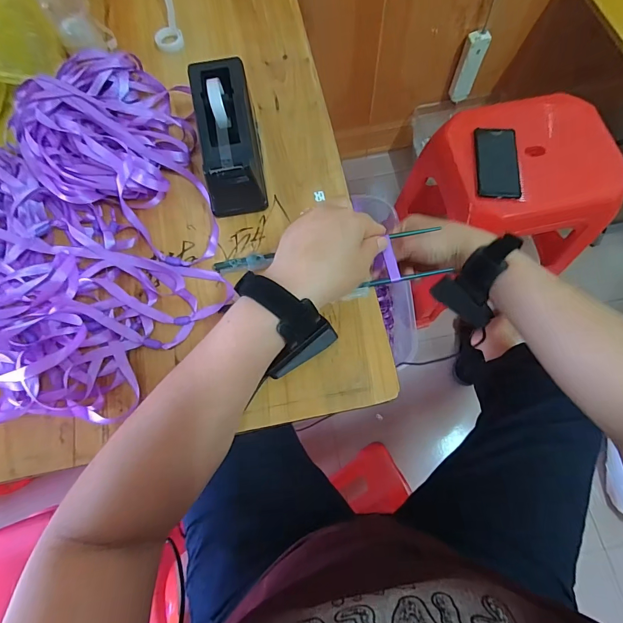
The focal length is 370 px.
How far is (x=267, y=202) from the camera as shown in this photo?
401mm

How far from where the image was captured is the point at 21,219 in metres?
0.386

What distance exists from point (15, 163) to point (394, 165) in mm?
1130

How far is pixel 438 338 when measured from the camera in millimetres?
1039

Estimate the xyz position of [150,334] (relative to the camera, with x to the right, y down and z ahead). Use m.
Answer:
(-0.155, 0.022, 0.359)

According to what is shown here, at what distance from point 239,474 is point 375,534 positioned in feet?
0.558

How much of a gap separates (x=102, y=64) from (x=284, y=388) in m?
0.426

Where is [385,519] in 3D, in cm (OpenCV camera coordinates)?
(8.5, 23.7, 41.6)

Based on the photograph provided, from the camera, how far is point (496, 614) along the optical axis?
230mm

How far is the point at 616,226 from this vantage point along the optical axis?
116.1cm

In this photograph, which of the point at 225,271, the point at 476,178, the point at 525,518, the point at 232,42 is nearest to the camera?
the point at 225,271

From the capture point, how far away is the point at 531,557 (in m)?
0.407

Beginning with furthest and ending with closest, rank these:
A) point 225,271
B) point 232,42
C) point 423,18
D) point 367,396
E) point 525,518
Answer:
point 423,18 > point 232,42 > point 525,518 > point 225,271 > point 367,396

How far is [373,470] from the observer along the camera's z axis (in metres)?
0.772

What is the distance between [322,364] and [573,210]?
0.681m

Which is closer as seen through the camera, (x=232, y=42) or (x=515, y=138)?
(x=232, y=42)

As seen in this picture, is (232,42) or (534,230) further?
(534,230)

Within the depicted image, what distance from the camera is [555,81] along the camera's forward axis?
1021 millimetres

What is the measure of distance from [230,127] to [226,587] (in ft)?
1.643

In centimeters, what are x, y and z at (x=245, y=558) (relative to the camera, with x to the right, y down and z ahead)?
(-7.7, 28.8, 43.2)

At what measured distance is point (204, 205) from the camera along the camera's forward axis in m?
0.406

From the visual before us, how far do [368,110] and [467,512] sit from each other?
3.457ft

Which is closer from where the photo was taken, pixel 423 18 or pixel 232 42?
pixel 232 42
